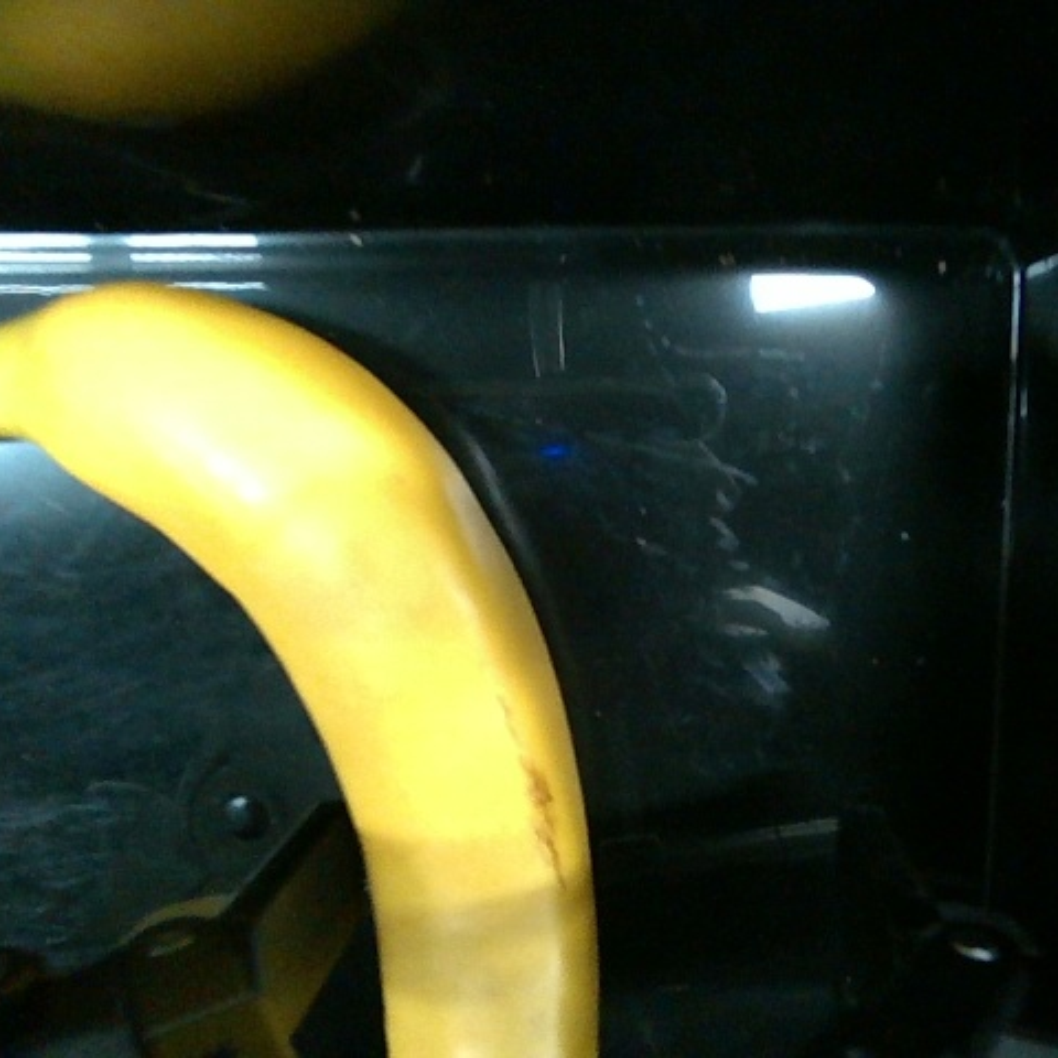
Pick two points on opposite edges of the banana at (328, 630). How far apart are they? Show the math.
Real size ≈ 13.5 cm
Edge pixels: (85, 294), (598, 1003)
Size in pixels = sqrt((598 - 85)^2 + (1003 - 294)^2) = 875 px
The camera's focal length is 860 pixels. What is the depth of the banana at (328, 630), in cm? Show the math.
Distance from the camera = focal length * real size / size in pixels = 860 * 13.5 / 875 = 13.3 cm
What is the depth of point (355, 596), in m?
0.12
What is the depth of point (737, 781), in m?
0.17
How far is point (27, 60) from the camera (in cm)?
9.4
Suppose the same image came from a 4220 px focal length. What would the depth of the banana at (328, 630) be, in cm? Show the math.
Distance from the camera = focal length * real size / size in pixels = 4220 * 13.5 / 875 = 65.1 cm
